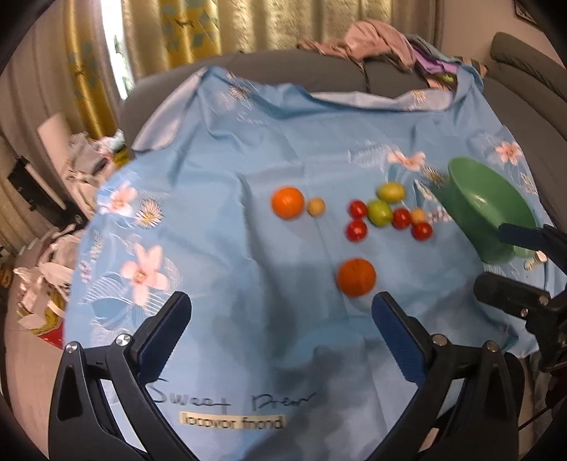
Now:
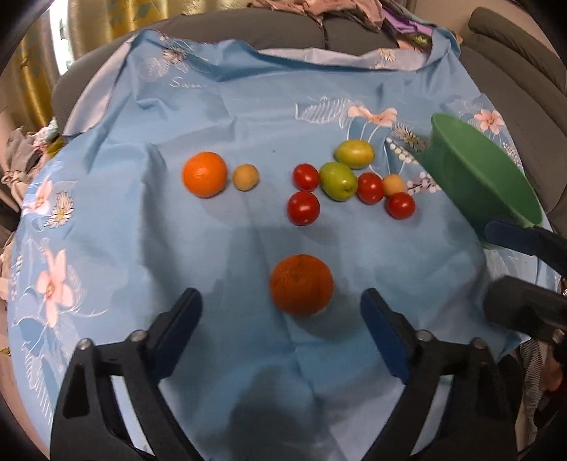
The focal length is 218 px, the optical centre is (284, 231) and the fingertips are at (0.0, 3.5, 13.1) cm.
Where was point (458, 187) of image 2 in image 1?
[465, 218]
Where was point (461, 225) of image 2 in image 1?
[466, 245]
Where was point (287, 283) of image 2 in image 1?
[349, 273]
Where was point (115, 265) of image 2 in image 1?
[216, 261]
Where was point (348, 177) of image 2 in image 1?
[386, 211]
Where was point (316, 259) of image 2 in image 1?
[367, 261]
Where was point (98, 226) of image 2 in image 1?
[194, 232]
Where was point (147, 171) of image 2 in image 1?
[242, 195]
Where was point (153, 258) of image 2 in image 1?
[257, 258]
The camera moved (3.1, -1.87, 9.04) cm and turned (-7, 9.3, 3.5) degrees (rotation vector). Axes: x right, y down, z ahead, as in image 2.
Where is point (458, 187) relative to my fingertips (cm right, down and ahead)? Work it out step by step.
Match in image 1: (465, 218)
Lens distortion: too large to triangulate
Estimated depth ≈ 17.0 cm
Right of the camera ≈ 18.3 cm
Down from the camera ≈ -4.6 cm
From the fingertips = (right, down, depth) − fingertips = (18.3, -4.6, 17.0) − (0.0, 3.5, 13.1) = (18.3, -8.1, 3.9) cm
Between the fingers? no
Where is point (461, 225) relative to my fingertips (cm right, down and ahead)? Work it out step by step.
Match in image 1: (466, 245)
Lens distortion: too large to triangulate
Estimated depth ≈ 15.9 cm
Right of the camera ≈ 17.1 cm
Down from the camera ≈ -0.6 cm
From the fingertips = (right, down, depth) − fingertips = (17.1, -0.6, 15.9) − (0.0, 3.5, 13.1) = (17.1, -4.1, 2.8) cm
Between the fingers? no
